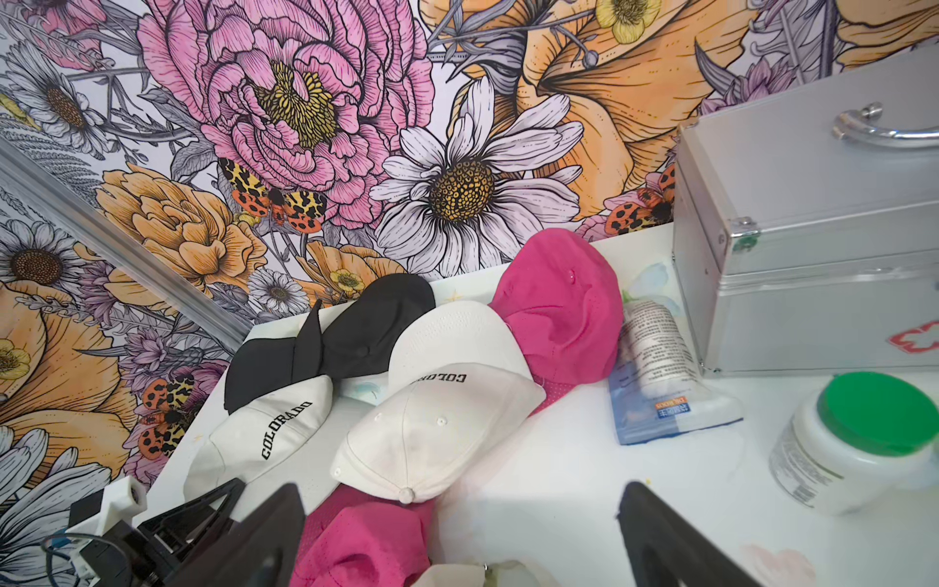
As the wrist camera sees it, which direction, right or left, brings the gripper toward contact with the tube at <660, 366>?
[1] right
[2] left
[1]
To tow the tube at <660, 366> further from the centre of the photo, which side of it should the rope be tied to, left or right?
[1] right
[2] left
[1]
